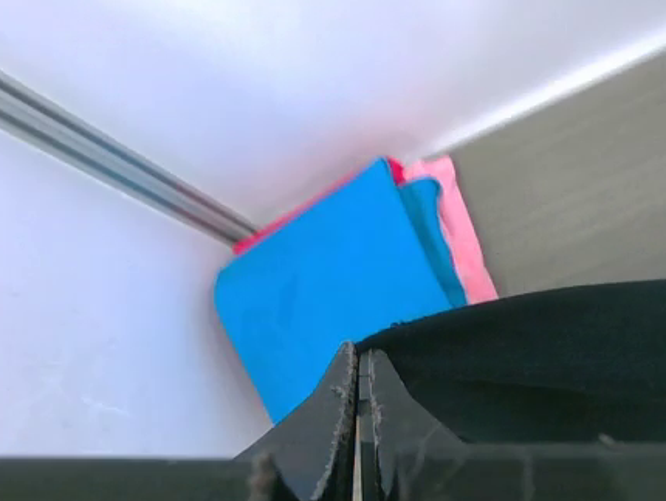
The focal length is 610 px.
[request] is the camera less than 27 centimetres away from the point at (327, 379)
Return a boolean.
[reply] true
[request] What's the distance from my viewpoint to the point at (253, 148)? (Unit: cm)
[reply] 64.2
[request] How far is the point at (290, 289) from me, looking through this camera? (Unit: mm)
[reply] 601
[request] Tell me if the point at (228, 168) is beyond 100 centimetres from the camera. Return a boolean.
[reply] false
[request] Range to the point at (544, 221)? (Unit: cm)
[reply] 57.7
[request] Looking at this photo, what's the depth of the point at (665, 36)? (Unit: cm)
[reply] 57.0
